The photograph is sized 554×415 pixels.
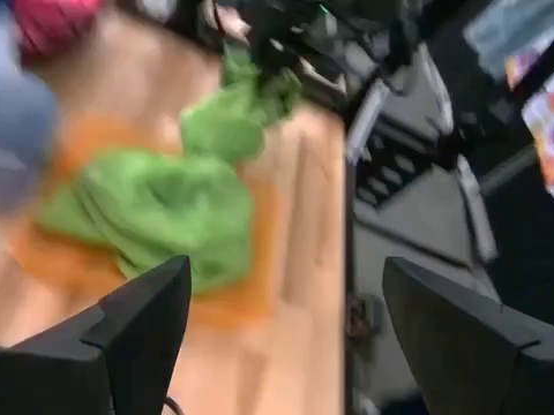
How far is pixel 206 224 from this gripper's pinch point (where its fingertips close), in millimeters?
284

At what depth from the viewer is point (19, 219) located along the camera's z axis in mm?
380

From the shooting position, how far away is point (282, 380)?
426 mm

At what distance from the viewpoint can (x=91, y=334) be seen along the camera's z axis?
0.060 metres

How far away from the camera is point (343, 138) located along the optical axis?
0.730m

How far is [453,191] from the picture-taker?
254.0 cm

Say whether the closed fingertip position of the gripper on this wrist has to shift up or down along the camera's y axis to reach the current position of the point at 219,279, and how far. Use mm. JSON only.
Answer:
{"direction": "down", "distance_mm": 59}

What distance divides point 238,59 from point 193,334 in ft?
1.116

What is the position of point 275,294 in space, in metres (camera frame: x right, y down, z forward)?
(-0.003, 0.112, 0.481)

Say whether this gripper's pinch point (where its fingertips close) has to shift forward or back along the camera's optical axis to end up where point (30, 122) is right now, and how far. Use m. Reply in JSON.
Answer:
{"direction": "forward", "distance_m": 0.198}

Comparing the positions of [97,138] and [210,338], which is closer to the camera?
[210,338]

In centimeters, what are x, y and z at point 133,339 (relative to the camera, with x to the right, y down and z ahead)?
(-2.6, 2.4, 6.5)

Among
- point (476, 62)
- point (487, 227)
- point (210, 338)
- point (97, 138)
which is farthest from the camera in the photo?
point (476, 62)

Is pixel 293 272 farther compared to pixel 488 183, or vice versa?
pixel 488 183

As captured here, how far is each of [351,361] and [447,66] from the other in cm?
339.3

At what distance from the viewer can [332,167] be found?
67.2 centimetres

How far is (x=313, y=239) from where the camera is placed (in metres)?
0.560

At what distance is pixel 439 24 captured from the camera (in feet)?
1.943

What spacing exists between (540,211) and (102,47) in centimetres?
227.7

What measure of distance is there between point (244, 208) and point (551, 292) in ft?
6.774

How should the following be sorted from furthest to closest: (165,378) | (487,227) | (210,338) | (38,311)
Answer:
(487,227) → (210,338) → (38,311) → (165,378)

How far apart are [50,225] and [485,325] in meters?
0.407

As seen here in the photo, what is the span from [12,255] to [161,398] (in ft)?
1.214

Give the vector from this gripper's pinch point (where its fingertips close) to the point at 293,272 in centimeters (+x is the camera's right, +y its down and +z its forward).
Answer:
(1.8, 6.9, 40.3)

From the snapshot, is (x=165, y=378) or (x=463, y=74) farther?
(x=463, y=74)

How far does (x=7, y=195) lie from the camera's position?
1.168 feet

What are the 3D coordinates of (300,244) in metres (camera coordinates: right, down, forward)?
(0.033, 0.054, 0.543)
